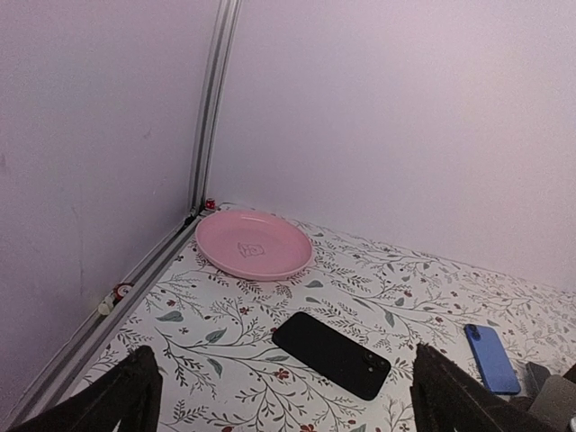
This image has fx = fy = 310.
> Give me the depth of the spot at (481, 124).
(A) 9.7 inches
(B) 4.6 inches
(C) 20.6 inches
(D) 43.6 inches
(C) 20.6 inches
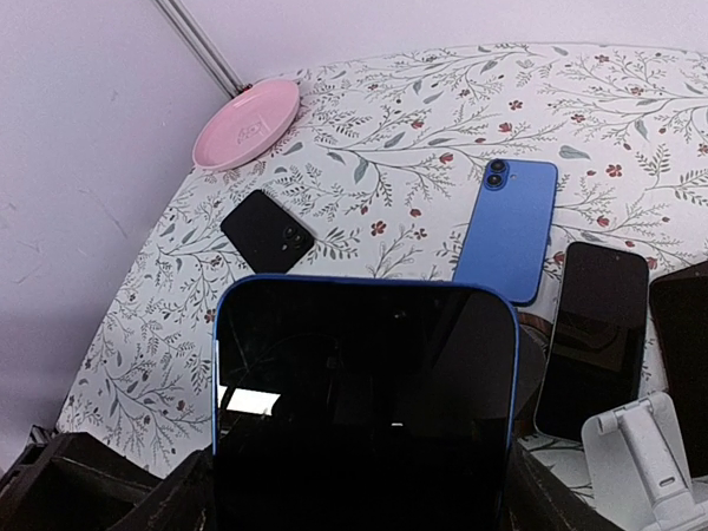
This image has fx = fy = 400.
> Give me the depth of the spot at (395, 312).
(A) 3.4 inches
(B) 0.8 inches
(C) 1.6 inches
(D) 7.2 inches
(A) 3.4 inches
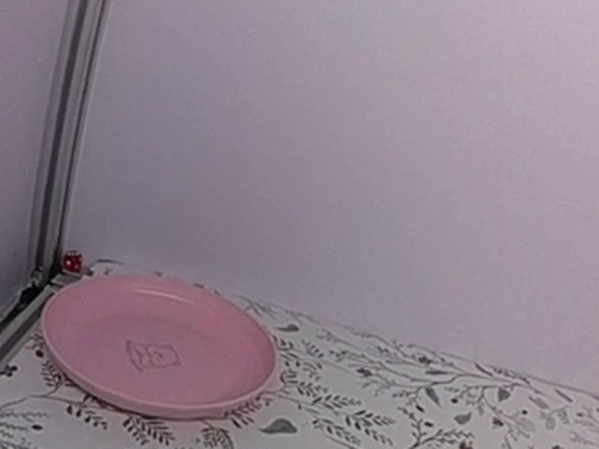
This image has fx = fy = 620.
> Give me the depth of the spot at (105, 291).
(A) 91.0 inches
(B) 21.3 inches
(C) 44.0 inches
(B) 21.3 inches
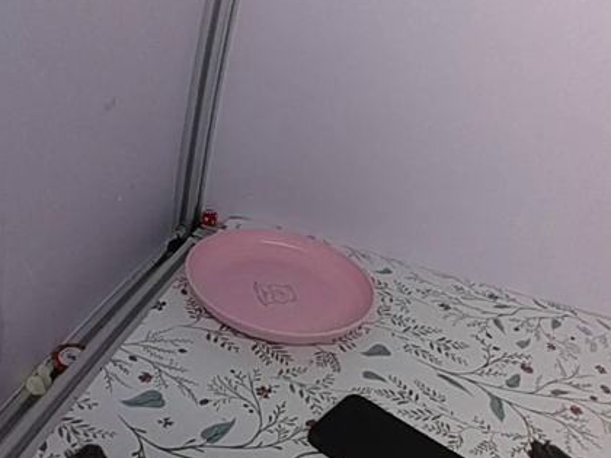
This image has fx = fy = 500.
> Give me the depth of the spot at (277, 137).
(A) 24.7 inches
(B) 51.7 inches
(A) 24.7 inches
